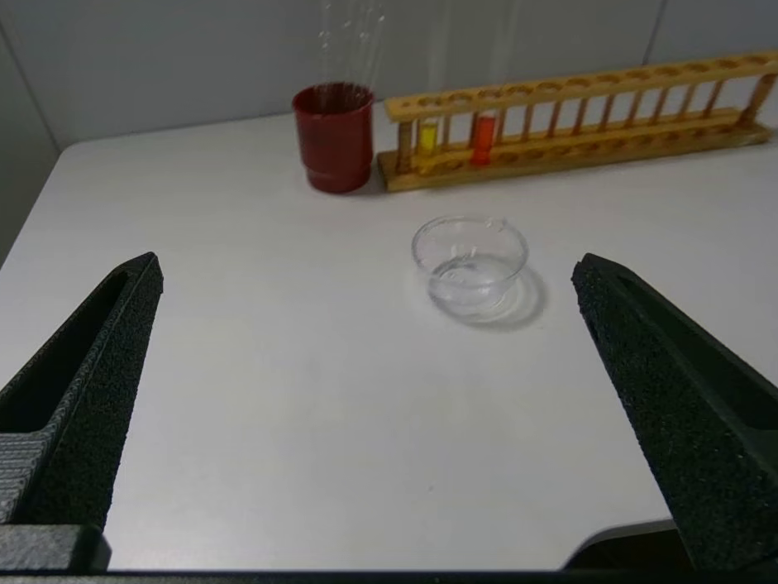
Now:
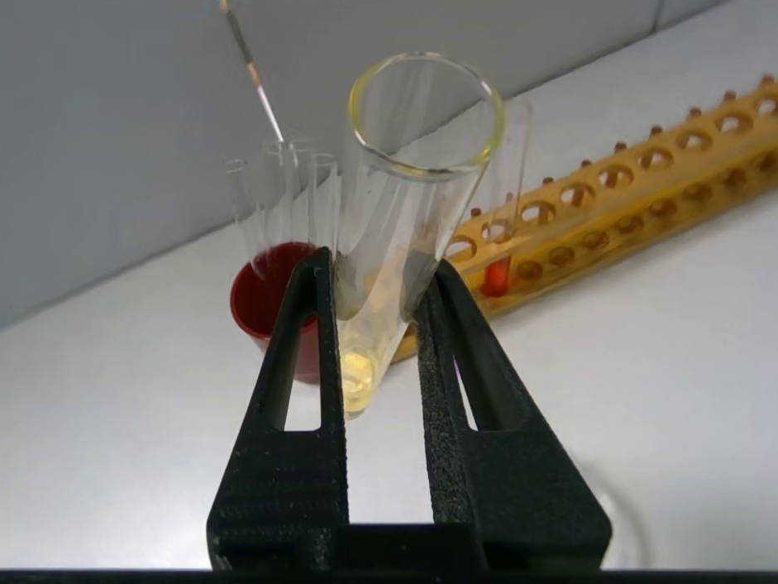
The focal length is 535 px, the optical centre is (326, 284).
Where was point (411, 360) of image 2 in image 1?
[406, 194]
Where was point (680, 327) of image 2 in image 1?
[607, 206]
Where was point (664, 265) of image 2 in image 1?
[607, 176]
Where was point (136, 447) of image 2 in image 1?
[182, 210]
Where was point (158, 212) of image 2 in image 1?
[248, 78]
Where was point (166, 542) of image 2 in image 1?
[189, 257]
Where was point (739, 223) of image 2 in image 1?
[669, 165]
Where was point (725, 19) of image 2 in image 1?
hidden
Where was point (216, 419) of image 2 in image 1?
[248, 204]
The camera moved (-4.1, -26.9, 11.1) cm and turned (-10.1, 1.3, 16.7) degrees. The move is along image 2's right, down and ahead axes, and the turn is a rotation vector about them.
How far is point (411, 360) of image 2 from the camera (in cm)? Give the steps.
Match in image 1: (406, 194)
Lens distortion: small
Without the rotation = (406, 194) rotated by (10.1, -1.3, -16.7) degrees = (353, 76)
Disparity in y = 76 − 360 = -284 px
Pixels from centre = 76 − 284 = -208 px
Depth = (focal length × move down − pixels from centre × move ahead) / disparity = (535 × (-26.9) − (-208) × 11.1) / (-284) = (-14391.5 − (-2308.8)) / (-284) = -12082.7 / (-284) = 42.5 cm
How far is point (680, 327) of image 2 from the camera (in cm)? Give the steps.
Match in image 1: (607, 206)
Lens distortion: small
Without the rotation = (607, 206) rotated by (10.1, -1.3, -16.7) degrees = (557, 28)
Disparity in y = 28 − 327 = -299 px
Pixels from centre = 28 − 284 = -256 px
Depth = (focal length × move down − pixels from centre × move ahead) / disparity = (535 × (-26.9) − (-256) × 11.1) / (-299) = (-14391.5 − (-2841.6)) / (-299) = -11549.9 / (-299) = 38.6 cm
